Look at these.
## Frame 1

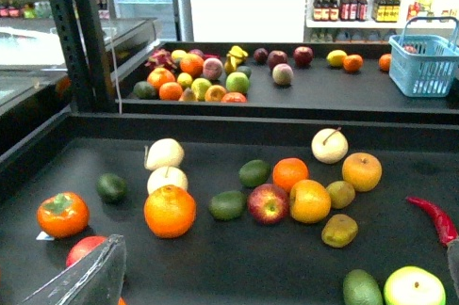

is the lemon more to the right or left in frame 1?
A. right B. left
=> A
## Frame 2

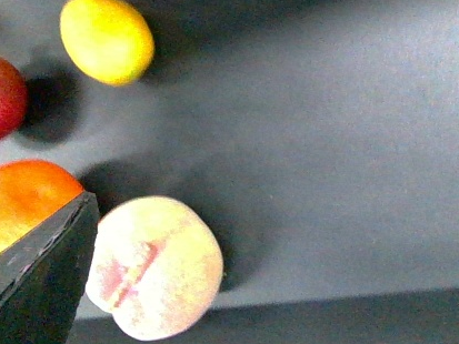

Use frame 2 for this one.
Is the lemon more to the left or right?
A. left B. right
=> A
